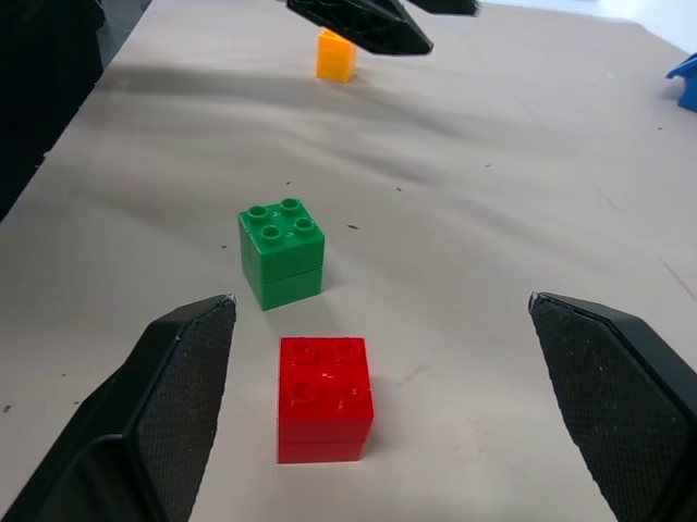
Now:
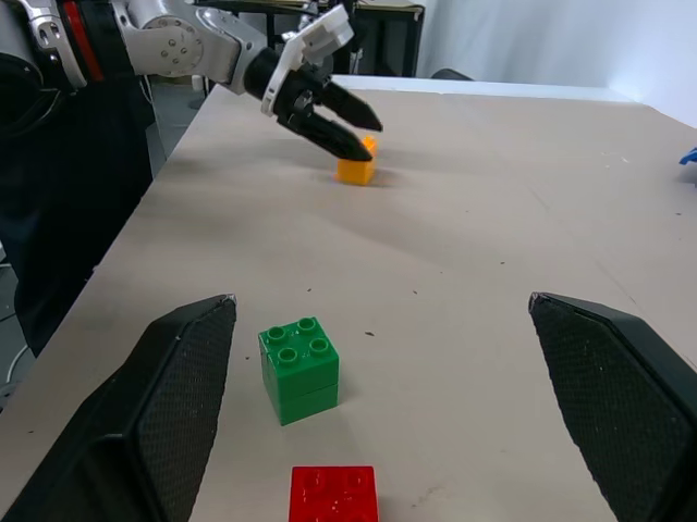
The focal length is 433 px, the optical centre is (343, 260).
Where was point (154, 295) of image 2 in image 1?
[116, 182]
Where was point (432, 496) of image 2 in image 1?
[419, 375]
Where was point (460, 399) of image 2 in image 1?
[446, 288]
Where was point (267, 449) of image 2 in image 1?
[248, 333]
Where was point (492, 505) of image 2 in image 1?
[479, 382]
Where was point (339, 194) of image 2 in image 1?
[317, 89]
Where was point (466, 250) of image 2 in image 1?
[452, 151]
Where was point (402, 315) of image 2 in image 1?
[386, 209]
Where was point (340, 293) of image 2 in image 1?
[321, 186]
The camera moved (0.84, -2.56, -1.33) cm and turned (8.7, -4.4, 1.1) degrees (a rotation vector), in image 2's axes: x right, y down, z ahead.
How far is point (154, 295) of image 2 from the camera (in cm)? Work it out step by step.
Match in image 1: (116, 182)
Lens distortion: small
Without the rotation = (116, 182) rotated by (-8.7, 4.4, -1.1) degrees = (159, 254)
Shift in y = 254 - 295 = -41 px
Pixels from centre = 254 - 260 = -6 px
Depth = (focal length * move down - pixels from centre * move ahead) / shift = (433 * (-2.56) - (-6) * (-1.33)) / (-41) = (-1108.48 - 7.98) / (-41) = -1116.46 / (-41) = 27.2 cm
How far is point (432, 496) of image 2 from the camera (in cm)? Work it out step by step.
Match in image 1: (419, 375)
Lens distortion: small
Without the rotation = (419, 375) rotated by (-8.7, 4.4, -1.1) degrees = (462, 450)
Shift in y = 450 - 496 = -46 px
Pixels from centre = 450 - 260 = 190 px
Depth = (focal length * move down - pixels from centre * move ahead) / shift = (433 * (-2.56) - 190 * (-1.33)) / (-46) = (-1108.48 - (-252.7)) / (-46) = -855.78 / (-46) = 18.6 cm
